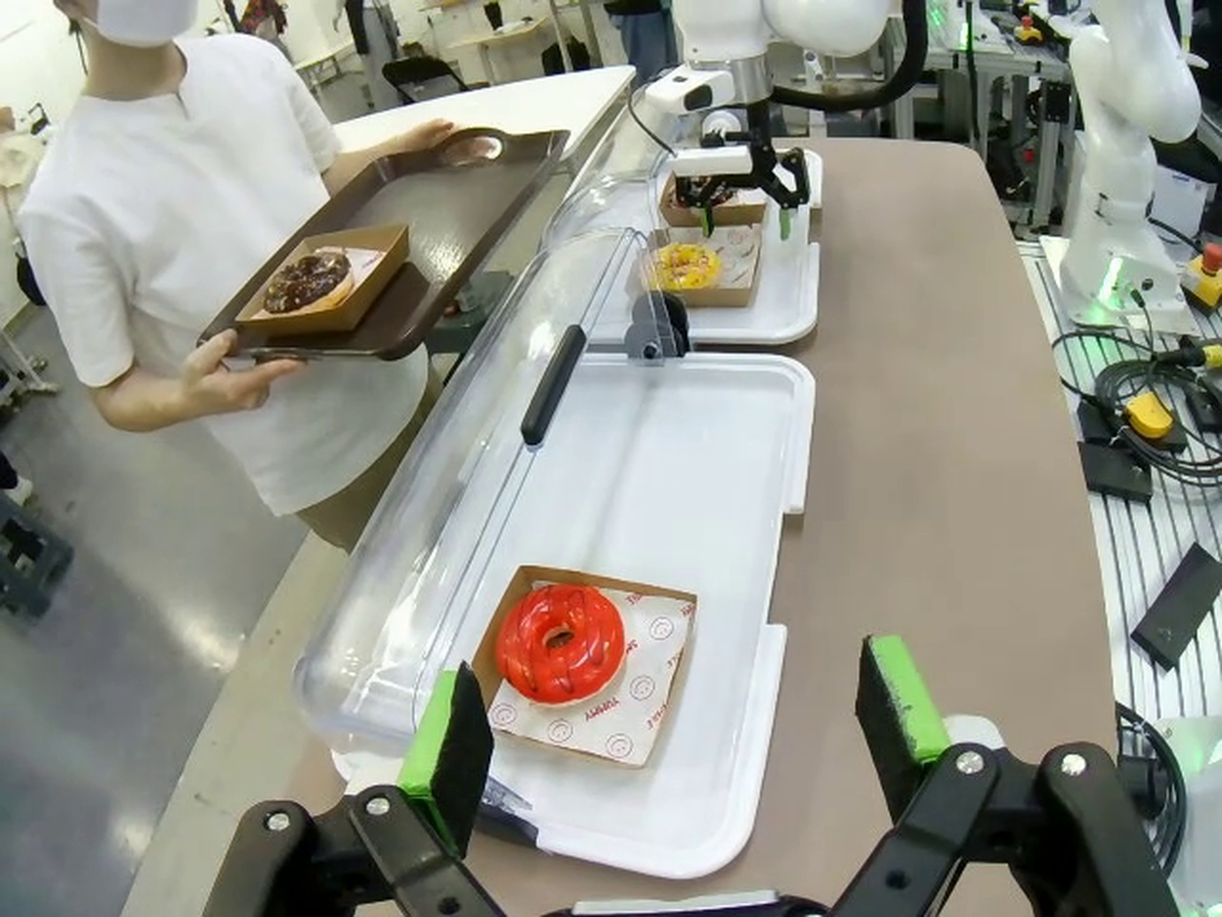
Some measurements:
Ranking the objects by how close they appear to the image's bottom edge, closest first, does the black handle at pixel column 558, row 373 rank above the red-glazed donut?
No
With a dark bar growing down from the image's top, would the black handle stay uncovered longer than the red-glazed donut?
No
